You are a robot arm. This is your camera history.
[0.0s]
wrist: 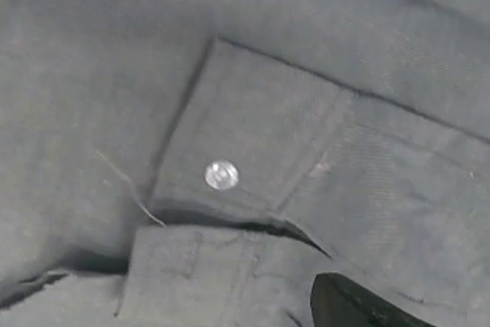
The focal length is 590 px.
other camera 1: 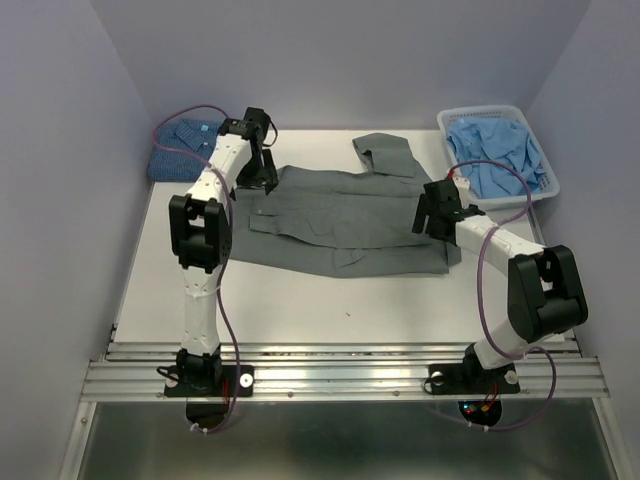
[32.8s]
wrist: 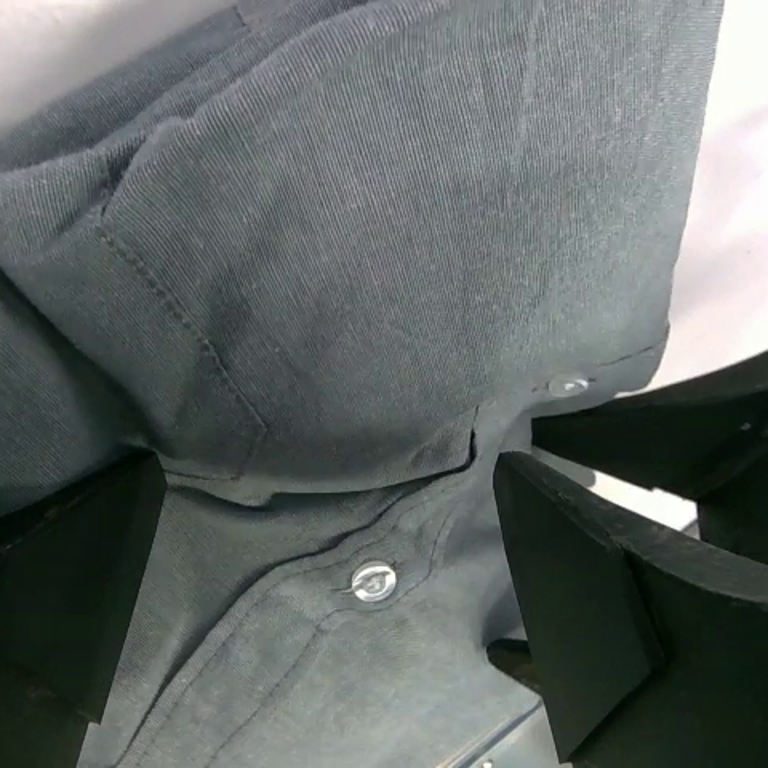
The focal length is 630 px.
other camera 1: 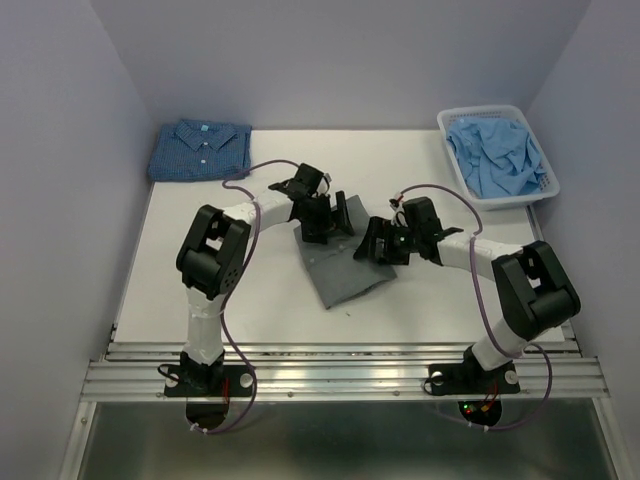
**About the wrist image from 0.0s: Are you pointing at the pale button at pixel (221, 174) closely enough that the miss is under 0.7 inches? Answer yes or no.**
no

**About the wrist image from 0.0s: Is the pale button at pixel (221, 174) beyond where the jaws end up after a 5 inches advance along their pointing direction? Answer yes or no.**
no

